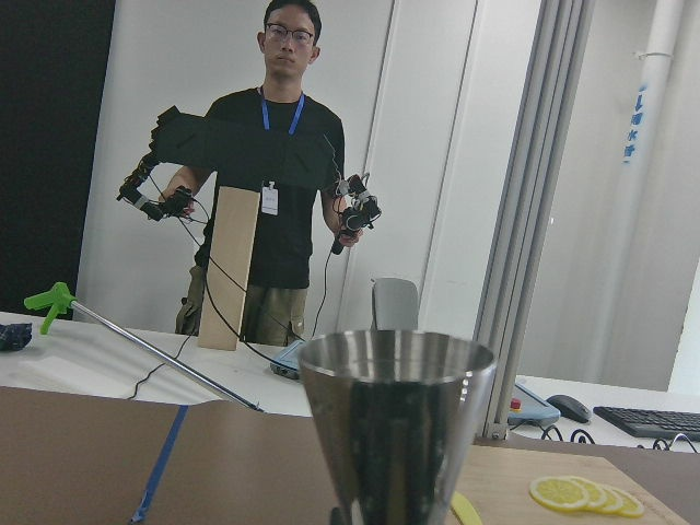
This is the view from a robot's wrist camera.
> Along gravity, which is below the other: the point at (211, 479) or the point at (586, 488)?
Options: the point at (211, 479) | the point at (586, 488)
the point at (211, 479)
